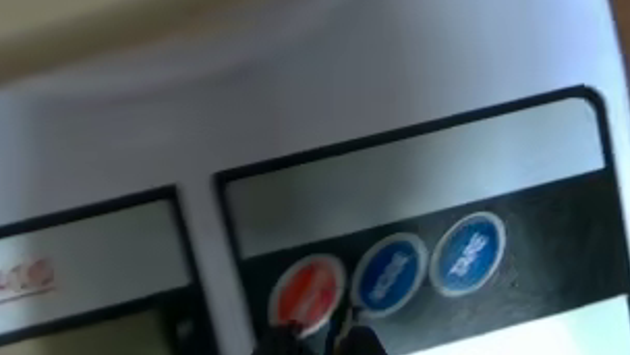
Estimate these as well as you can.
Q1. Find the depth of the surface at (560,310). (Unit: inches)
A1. 4.8 inches

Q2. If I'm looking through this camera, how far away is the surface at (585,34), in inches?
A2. 4.5 inches

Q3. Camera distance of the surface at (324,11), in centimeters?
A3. 10.8 centimeters

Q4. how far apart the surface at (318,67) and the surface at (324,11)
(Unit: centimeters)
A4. 0.9 centimeters

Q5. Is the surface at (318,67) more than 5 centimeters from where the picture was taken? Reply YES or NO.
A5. YES

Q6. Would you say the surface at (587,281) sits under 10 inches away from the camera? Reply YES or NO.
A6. YES

